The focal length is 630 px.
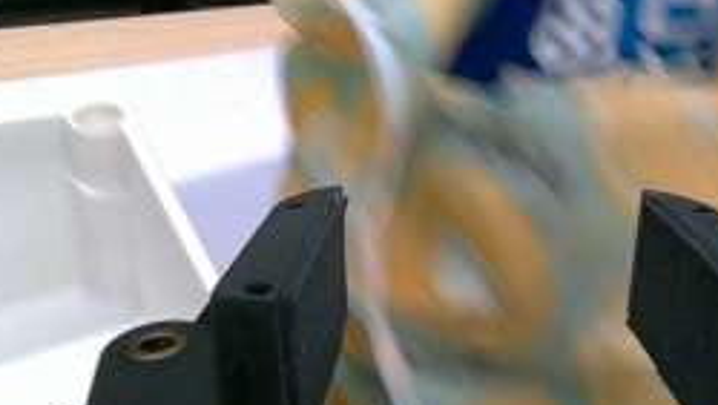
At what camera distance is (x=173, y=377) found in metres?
0.067

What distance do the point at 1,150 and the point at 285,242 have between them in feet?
0.532

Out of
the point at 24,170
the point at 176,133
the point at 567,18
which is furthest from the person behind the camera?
the point at 176,133

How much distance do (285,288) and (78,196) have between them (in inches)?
6.90

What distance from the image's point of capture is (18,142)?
0.214 m

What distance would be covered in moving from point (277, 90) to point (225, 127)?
0.050 meters

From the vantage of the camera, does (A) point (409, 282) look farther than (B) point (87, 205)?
No

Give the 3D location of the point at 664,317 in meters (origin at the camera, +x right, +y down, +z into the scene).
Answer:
(0.046, 0.017, 0.087)

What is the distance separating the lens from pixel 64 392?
227 millimetres

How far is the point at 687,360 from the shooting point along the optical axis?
80 mm

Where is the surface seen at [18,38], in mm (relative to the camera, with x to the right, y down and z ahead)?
(-204, -99, 419)

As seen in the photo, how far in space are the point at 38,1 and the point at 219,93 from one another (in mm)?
1517

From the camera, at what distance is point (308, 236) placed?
8.8 centimetres

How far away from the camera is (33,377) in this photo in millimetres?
229

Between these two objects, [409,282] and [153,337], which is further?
[409,282]

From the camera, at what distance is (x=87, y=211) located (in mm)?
231

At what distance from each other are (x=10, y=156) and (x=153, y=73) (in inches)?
7.08

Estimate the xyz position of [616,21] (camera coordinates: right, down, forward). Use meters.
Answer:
(0.078, -0.055, 0.184)

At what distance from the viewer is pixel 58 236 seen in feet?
0.787

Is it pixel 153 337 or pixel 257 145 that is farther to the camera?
pixel 257 145

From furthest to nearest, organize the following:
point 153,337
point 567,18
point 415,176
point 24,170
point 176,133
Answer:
point 176,133 → point 24,170 → point 567,18 → point 415,176 → point 153,337

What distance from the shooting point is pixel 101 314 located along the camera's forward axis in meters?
0.252
